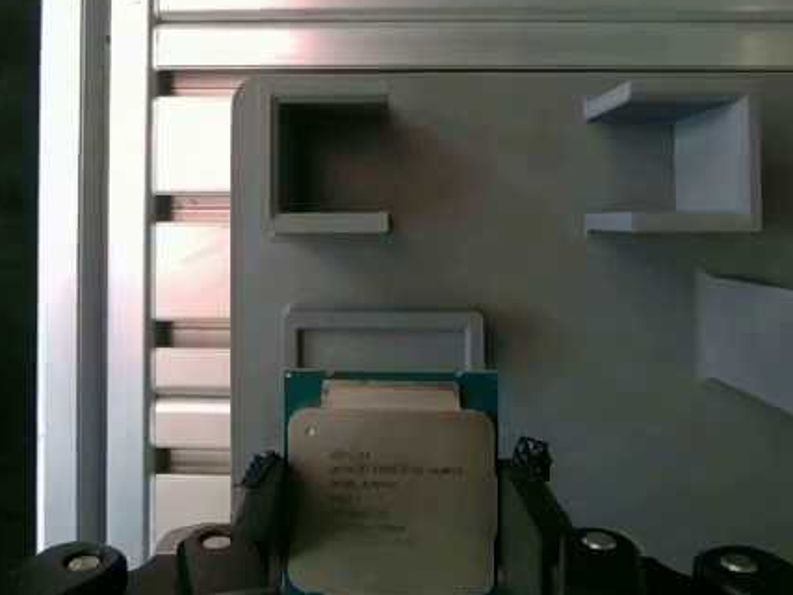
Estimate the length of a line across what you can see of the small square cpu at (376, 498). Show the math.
Actual size ≈ 4.1 cm
Endpoints: (296, 498), (496, 498)
Apparent size = 496 − 296 = 200 px
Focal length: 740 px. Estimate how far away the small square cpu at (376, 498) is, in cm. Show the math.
Distance = focal length × actual size ÷ apparent size = 740 × 4.1 ÷ 200 = 15.2 cm
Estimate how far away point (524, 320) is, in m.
0.222
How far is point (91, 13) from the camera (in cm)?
23.6
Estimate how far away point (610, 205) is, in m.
0.222
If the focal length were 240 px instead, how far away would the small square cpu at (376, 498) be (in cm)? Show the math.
Distance = focal length × actual size ÷ apparent size = 240 × 4.1 ÷ 200 = 4.9 cm
